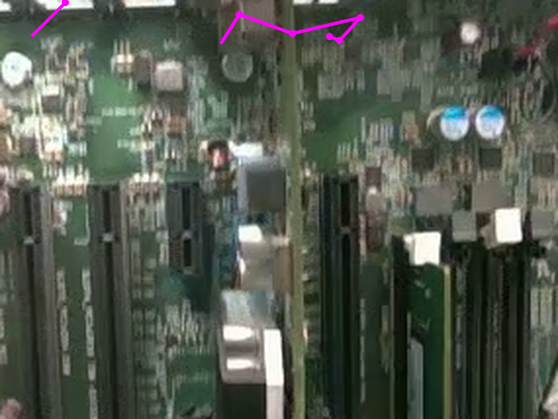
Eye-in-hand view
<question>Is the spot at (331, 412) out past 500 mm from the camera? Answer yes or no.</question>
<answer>No</answer>
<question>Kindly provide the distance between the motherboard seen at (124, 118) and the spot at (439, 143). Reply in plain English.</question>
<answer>Around 85 mm.</answer>
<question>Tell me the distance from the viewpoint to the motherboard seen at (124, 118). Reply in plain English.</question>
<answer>Maybe 203 mm.</answer>
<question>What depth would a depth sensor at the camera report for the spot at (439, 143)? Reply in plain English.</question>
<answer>212 mm or so.</answer>
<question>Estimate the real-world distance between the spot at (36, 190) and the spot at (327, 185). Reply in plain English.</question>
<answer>Roughly 76 mm in a straight line.</answer>
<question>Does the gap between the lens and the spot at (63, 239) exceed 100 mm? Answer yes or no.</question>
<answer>Yes</answer>
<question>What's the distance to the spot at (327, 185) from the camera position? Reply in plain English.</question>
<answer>The camera is 204 mm from the spot at (327, 185).</answer>
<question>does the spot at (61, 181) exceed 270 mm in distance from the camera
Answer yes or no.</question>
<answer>No</answer>
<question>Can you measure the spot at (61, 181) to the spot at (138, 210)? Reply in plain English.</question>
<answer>Close to 22 mm.</answer>
